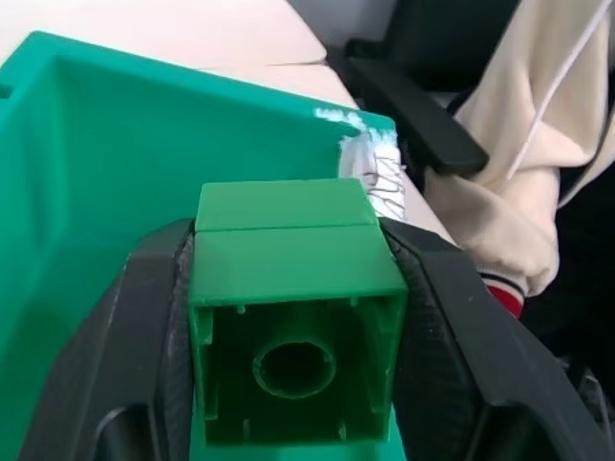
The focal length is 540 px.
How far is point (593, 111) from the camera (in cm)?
50.6
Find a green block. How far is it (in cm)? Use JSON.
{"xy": [297, 294], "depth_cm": 7.5}
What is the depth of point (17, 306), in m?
0.194
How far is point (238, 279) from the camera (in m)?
0.078
